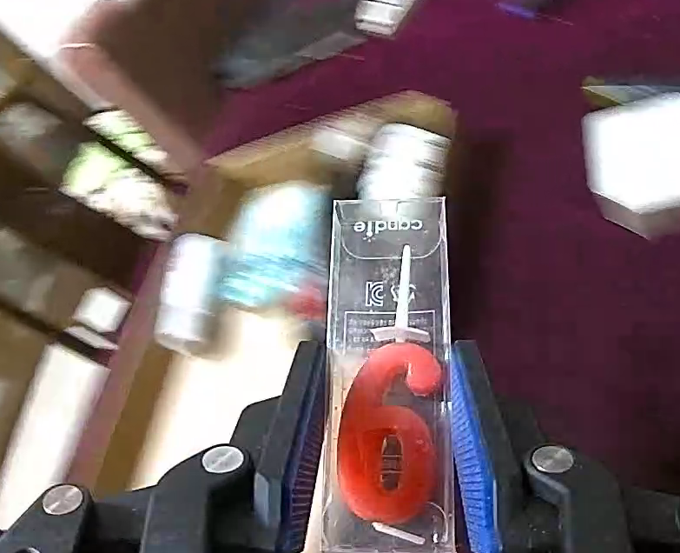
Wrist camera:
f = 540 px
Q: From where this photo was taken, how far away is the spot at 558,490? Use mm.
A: ~71 millimeters
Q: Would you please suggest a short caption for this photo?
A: Gripper holding a packaged number candle
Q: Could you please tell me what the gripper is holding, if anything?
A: It is holding a clear package with a red number candle inside.
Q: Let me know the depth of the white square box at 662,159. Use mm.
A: ~184 millimeters
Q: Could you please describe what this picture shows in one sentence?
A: A black and blue gripper holds a red number-shaped candle in a clear package, with a blurry open box of items and a dark purple surface behind it.
